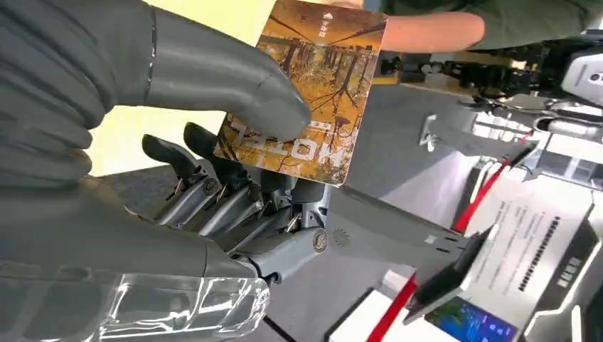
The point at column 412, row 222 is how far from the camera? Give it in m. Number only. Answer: 1.299
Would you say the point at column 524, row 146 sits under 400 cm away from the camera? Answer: yes
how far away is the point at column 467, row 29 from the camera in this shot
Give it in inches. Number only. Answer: 23.1
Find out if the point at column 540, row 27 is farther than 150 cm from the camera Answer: no
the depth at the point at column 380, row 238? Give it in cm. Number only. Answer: 126.3
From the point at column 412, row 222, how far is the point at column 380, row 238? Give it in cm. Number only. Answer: 16.0
